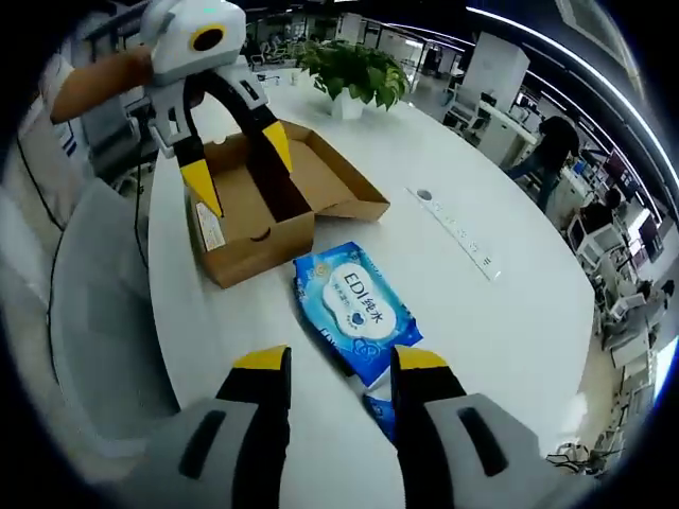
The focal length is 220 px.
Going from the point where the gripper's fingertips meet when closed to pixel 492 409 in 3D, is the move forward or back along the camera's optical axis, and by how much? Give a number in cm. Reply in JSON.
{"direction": "back", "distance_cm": 8.5}

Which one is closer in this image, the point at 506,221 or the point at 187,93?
the point at 187,93

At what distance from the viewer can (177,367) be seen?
213 mm

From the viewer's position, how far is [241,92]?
0.469ft

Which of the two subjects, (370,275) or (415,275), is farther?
(415,275)

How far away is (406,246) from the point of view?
1.291 feet

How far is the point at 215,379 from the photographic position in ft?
0.72

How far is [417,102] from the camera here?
3874mm

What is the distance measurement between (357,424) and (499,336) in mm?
288

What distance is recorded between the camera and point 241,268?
282 mm

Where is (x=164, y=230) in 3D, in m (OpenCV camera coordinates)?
(-0.338, -0.039, 0.333)

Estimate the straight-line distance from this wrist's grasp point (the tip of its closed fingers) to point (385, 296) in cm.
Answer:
16.5

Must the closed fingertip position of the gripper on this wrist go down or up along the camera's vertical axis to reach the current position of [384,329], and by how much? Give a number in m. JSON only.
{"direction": "down", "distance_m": 0.042}

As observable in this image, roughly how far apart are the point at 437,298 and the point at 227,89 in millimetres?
394

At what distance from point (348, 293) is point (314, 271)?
0.172 feet

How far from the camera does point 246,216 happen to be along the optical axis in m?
0.38

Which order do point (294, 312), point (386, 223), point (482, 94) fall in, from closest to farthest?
1. point (294, 312)
2. point (386, 223)
3. point (482, 94)

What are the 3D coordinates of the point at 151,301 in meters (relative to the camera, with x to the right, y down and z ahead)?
(-0.305, 0.083, 0.258)

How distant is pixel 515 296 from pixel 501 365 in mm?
165

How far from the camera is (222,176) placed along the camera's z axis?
1.417ft

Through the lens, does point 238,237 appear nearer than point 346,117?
Yes

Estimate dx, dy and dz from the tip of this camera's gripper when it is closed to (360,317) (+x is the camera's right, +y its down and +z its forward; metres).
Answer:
(0.013, 0.026, 0.136)

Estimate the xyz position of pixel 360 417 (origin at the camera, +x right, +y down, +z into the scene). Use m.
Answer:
(0.025, 0.209, 0.223)

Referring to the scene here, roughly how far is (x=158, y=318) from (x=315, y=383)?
0.25 metres

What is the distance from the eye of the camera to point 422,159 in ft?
1.99

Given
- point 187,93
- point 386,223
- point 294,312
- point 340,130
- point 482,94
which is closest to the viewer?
point 187,93

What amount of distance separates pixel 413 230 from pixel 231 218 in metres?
0.34
